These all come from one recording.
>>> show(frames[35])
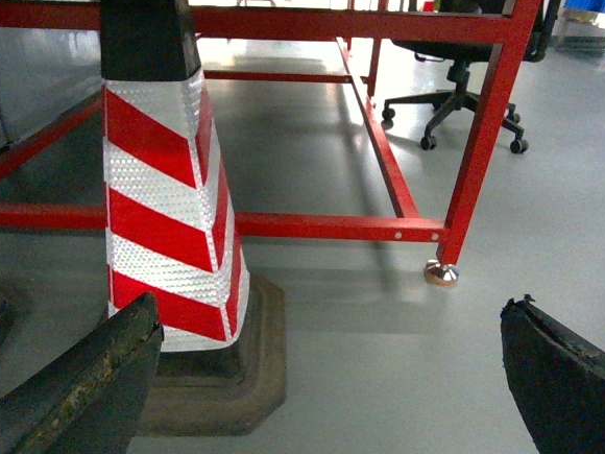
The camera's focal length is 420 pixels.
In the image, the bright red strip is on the left.
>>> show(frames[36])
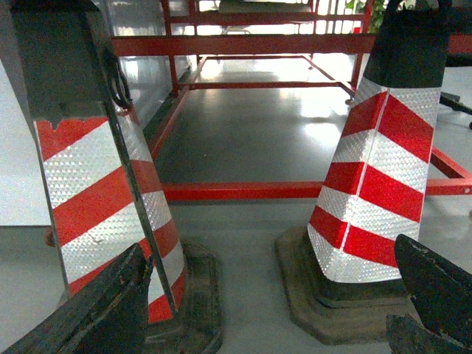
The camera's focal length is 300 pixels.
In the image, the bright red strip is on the right.
